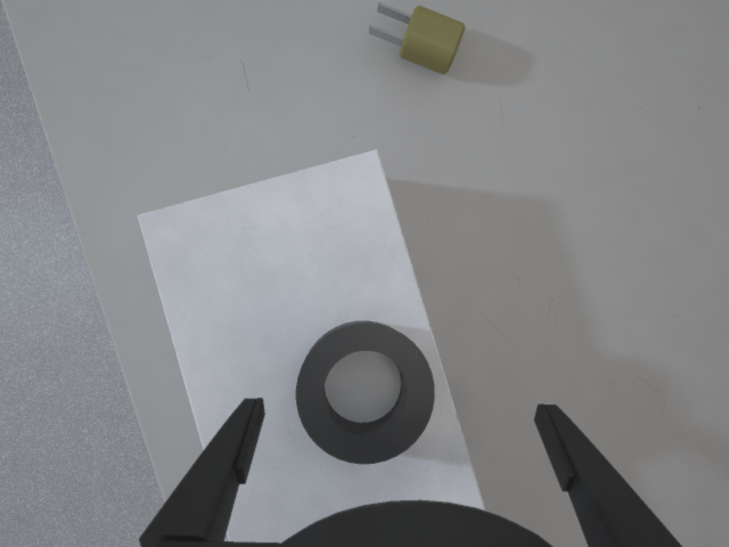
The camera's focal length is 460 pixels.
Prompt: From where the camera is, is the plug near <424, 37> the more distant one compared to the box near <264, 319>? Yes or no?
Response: Yes

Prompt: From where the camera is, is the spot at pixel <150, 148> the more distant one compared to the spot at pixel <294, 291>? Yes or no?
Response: Yes

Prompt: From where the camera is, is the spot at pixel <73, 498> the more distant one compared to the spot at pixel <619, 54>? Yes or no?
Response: Yes

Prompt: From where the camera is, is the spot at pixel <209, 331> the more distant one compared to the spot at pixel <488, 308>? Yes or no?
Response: No

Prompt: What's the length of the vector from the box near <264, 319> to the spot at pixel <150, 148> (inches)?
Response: About 4.6 inches apart.

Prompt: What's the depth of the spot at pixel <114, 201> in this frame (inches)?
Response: 9.3 inches, roughly.

